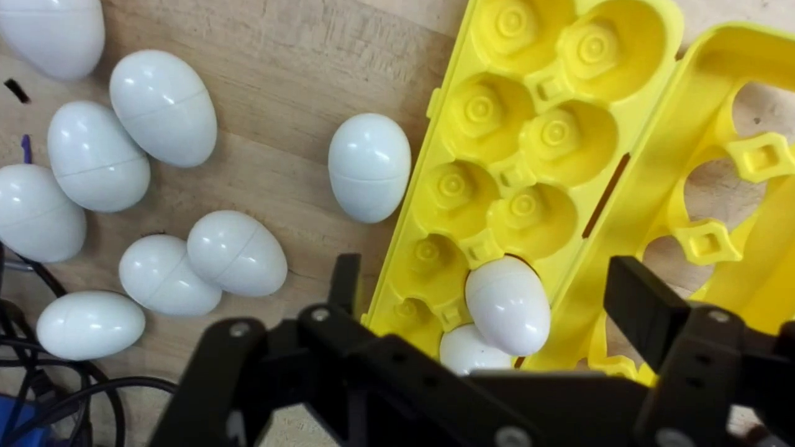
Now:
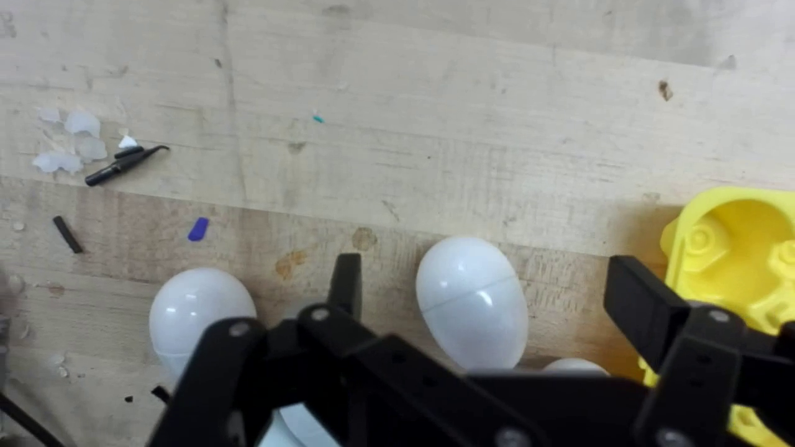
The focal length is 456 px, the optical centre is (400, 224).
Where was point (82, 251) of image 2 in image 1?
out of view
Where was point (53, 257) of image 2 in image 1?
out of view
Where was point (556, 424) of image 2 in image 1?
on the gripper
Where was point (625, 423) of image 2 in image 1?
on the gripper
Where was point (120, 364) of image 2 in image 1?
out of view
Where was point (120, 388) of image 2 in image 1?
out of view
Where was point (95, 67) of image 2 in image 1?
out of view
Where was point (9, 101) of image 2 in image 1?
out of view
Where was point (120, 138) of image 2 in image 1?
out of view
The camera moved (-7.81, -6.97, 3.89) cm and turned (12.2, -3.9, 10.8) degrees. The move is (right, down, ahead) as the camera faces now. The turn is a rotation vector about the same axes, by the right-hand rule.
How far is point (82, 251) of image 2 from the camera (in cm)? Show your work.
In image 1: out of view, so can't triangulate
Estimated depth ≈ 23.2 cm
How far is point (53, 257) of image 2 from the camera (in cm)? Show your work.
In image 1: out of view, so can't triangulate
Estimated depth ≈ 23.4 cm
